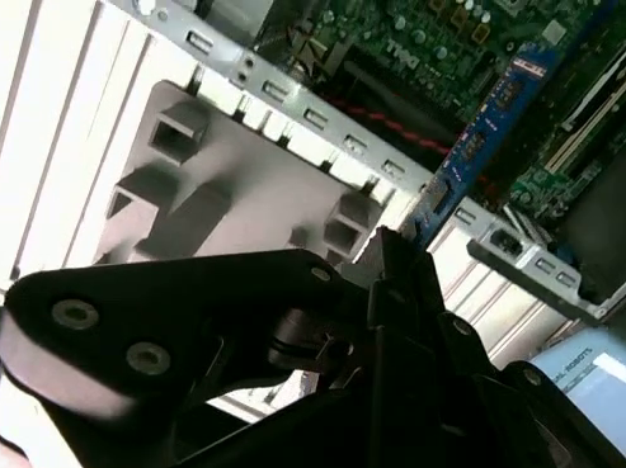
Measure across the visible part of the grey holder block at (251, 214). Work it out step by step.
Real size ≈ 20.0 cm
Edges: (124, 168), (348, 250)
Size in the image = sqrt((348 - 124)^2 + (250 - 168)^2) = 239 px
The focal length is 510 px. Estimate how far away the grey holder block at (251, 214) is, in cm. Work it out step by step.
Distance = focal length * real size / size in the image = 510 * 20.0 / 239 = 42.7 cm
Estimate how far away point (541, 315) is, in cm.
48.4
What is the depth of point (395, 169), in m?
0.24
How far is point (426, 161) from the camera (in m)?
0.26
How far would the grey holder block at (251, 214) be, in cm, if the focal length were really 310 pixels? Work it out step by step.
Distance = focal length * real size / size in the image = 310 * 20.0 / 239 = 25.9 cm
